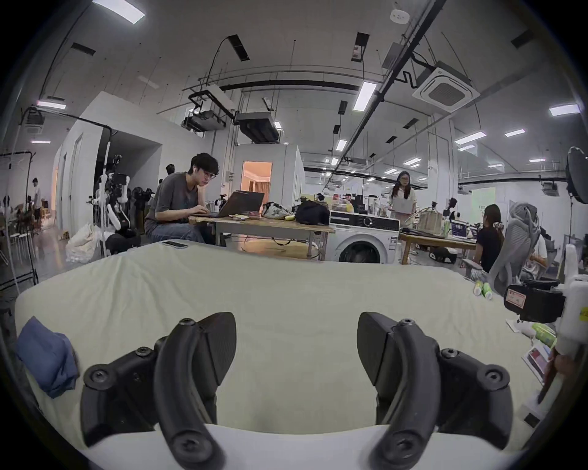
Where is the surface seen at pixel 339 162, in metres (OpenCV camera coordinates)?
(2.077, -3.339, 7.361)

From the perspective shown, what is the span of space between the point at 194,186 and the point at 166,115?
5.534m

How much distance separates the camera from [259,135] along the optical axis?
5.142 m

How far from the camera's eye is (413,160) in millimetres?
5903

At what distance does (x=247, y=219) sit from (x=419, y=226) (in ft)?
4.899

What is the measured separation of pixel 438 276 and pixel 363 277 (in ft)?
1.661

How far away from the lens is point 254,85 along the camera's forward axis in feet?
9.894

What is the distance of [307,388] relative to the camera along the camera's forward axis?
21.3cm

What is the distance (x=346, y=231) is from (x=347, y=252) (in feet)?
0.570

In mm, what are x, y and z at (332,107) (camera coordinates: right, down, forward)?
(1511, -5137, 5650)

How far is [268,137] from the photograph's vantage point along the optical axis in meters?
5.348

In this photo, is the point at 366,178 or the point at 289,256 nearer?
the point at 289,256

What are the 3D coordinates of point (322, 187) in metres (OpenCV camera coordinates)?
(1.285, -2.190, 7.657)

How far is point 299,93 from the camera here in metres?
4.995

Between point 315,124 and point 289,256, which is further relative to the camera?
point 315,124

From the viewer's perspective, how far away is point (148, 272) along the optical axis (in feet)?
1.610

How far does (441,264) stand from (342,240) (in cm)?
343.3

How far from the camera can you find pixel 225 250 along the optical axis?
967mm

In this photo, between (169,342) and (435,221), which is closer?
(169,342)

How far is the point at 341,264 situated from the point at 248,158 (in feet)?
20.215

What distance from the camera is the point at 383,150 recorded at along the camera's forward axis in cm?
726.1

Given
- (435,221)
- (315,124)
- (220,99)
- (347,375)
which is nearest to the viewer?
(347,375)

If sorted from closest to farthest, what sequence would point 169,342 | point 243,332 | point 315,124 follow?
point 169,342 → point 243,332 → point 315,124
